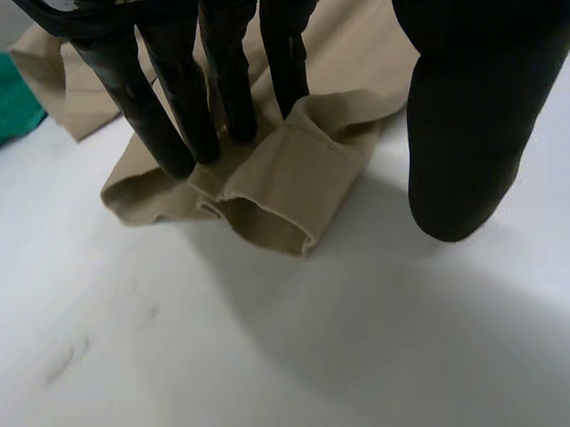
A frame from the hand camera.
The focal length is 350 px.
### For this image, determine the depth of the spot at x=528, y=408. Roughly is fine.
It's about 8 centimeters away.

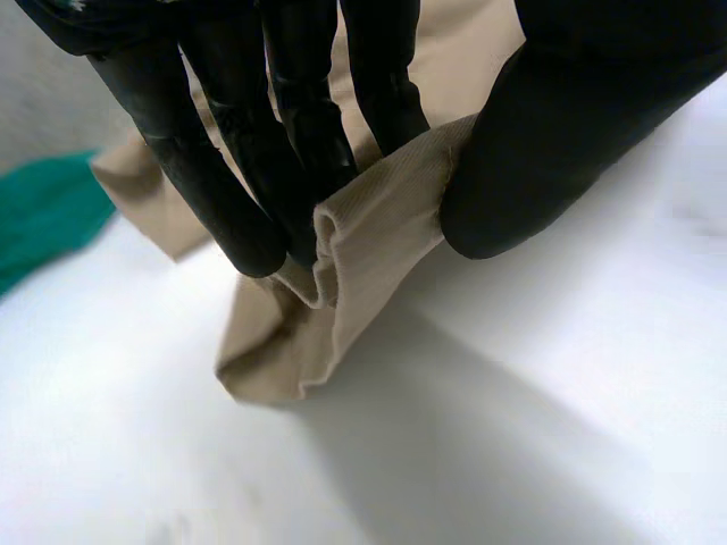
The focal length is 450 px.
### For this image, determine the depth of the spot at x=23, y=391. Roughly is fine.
It's about 32 centimeters away.

